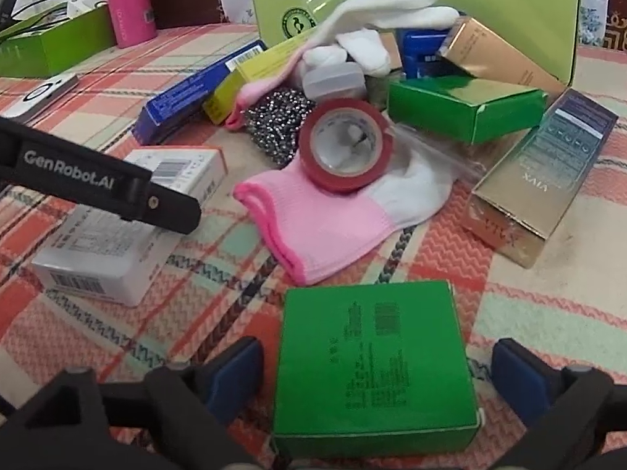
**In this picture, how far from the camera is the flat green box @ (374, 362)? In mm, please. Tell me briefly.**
The camera is separated from the flat green box @ (374, 362) by 128 mm.

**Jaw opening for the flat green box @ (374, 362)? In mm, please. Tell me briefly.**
The real width of the flat green box @ (374, 362) is roughly 56 mm.

